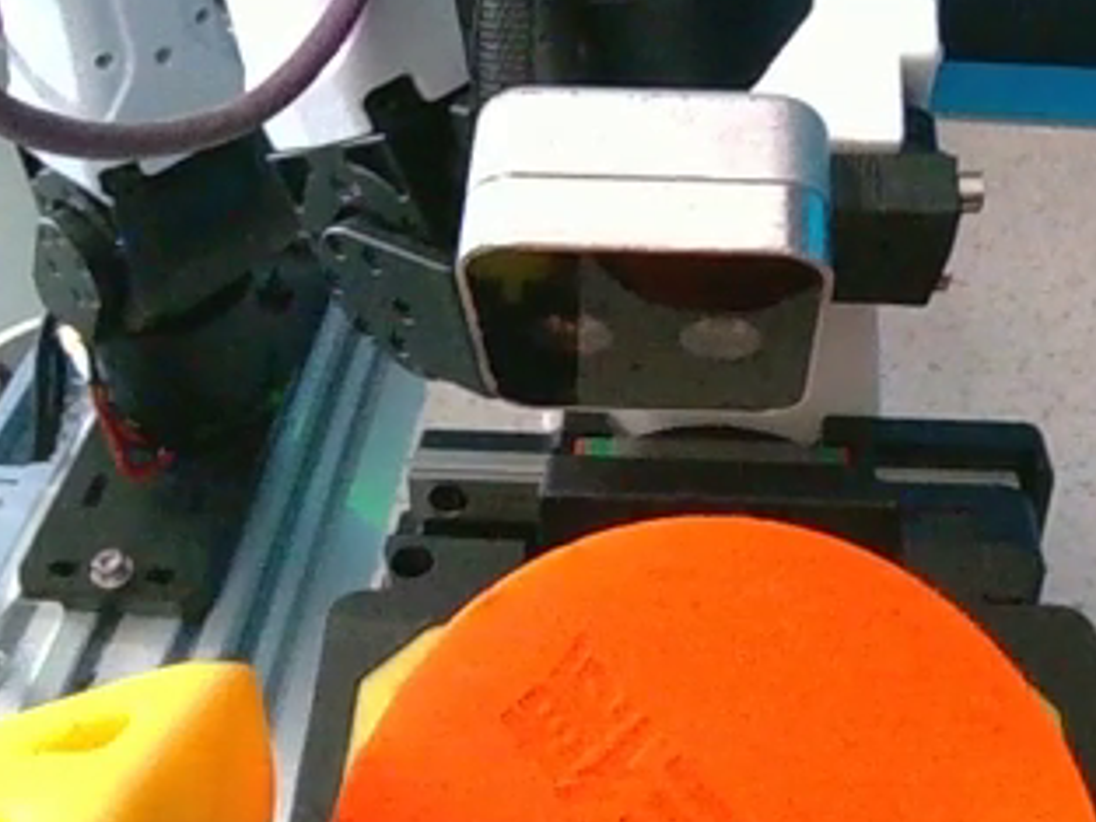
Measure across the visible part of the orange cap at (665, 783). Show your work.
True span ≈ 4.7 cm
Opposite edges: (344, 783), (1083, 783)
Span in pixels = 1083 - 344 = 739 px
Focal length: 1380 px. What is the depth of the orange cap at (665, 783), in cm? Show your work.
Distance from the camera = focal length · true span / span in pixels = 1380 · 4.7 / 739 = 8.8 cm
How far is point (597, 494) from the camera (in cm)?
19.3
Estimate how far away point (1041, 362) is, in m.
0.592
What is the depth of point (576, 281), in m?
0.154
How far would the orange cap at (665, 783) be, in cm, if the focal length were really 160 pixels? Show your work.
Distance from the camera = focal length · true span / span in pixels = 160 · 4.7 / 739 = 1.0 cm
